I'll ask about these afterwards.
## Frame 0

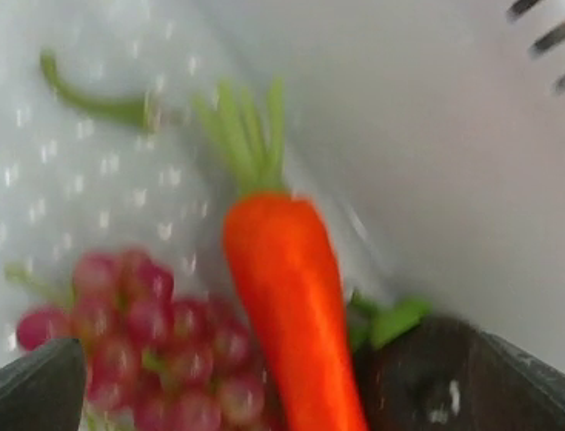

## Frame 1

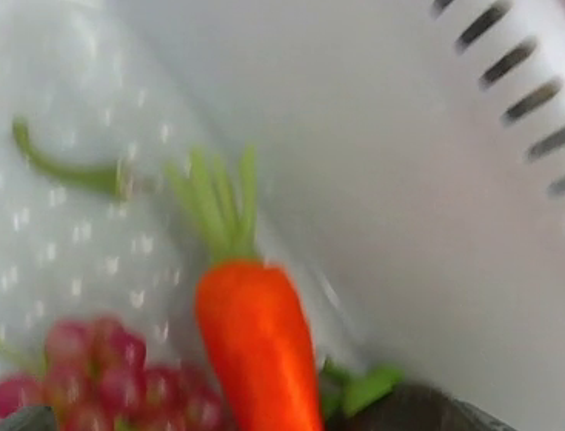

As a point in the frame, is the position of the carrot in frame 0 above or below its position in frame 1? above
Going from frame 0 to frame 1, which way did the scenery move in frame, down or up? down
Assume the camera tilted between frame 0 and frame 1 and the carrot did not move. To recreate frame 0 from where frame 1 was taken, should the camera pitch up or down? down
